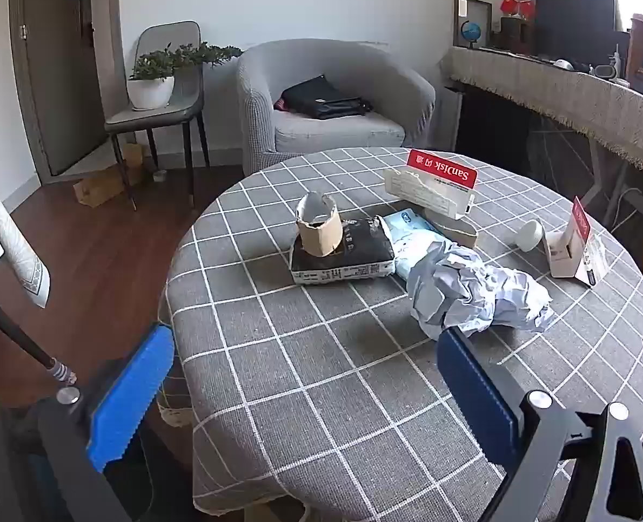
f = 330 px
- what is distance of the potted plant at (154, 81) to the camera
- 110.7 centimetres.
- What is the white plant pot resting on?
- The white plant pot is resting on the seat of a chair.
- Is the grey armchair at (339, 132) nearer to the point the photo was taken from than the light blue packet at (408, 238)? Yes or no?
- No.
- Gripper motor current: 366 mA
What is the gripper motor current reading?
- 366 mA
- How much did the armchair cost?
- I can't tell the armchair's price from a photo.
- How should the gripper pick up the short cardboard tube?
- Grip its sides gently to avoid crushing it.
